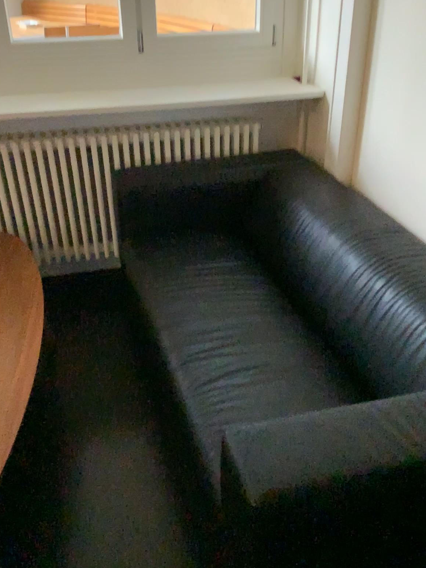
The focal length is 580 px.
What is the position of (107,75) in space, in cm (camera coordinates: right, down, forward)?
(-47, -93, 258)

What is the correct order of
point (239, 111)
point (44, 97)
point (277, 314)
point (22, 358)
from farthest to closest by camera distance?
point (239, 111)
point (44, 97)
point (277, 314)
point (22, 358)

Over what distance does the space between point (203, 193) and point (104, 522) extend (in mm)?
1346

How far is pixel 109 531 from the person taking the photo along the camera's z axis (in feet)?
5.58

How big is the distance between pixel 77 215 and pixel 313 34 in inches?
52.6

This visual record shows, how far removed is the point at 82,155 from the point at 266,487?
1937 millimetres

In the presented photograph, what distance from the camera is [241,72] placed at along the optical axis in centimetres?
269

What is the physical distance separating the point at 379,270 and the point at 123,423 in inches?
40.2

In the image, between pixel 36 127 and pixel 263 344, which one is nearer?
pixel 263 344

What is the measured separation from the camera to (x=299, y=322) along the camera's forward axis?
6.20 feet

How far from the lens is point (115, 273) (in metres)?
2.96

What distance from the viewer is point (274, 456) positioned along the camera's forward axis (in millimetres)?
1099

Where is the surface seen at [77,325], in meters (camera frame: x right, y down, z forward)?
(-0.60, 0.18, 2.58)

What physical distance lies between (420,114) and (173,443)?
1.26 meters

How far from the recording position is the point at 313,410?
5.03 ft

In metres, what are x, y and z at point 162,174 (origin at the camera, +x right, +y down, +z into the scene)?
(-0.21, -0.45, 2.41)

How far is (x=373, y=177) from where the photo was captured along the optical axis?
2.19m

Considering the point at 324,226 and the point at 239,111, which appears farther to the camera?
the point at 239,111

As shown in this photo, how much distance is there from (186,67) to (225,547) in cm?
207

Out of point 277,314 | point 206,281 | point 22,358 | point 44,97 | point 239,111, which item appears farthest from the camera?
point 239,111

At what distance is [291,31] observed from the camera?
2608mm

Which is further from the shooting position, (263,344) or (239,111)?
(239,111)

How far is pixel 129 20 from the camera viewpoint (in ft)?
8.33
